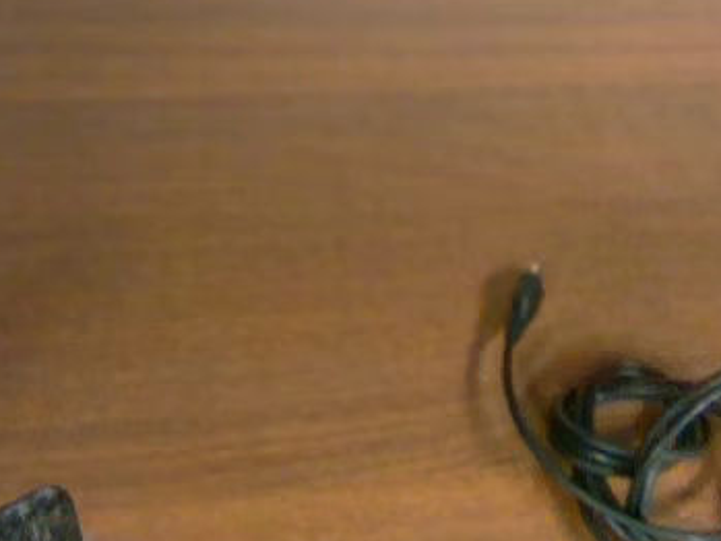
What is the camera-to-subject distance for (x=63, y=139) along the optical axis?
1.517ft

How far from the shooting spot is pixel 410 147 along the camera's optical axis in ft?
1.512

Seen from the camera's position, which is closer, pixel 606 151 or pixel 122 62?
pixel 606 151

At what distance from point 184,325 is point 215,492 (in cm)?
9.9

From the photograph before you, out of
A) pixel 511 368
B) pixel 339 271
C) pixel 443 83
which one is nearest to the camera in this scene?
pixel 511 368

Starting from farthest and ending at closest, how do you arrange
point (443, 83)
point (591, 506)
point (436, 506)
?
point (443, 83) > point (436, 506) > point (591, 506)

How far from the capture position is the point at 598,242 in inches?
16.57

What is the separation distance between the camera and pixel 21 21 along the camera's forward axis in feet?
1.707

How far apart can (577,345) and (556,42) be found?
260mm

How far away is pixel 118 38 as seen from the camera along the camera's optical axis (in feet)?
1.679

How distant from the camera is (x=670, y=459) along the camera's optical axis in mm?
335

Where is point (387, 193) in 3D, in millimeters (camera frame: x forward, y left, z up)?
(441, -18, 50)

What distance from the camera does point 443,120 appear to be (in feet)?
1.553

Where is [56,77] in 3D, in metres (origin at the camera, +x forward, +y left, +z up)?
(0.491, 0.211, 0.135)

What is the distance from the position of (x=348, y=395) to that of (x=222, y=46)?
0.945ft

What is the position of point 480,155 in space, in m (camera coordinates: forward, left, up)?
(0.457, -0.083, 0.078)

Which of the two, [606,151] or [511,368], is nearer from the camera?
[511,368]

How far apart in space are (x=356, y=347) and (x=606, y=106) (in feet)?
0.869

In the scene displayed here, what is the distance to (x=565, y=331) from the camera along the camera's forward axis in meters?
0.388

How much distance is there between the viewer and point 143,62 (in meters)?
0.500

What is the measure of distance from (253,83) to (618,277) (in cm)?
28.6

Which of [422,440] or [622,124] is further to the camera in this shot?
[622,124]

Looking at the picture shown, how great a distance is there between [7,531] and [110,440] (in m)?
0.296
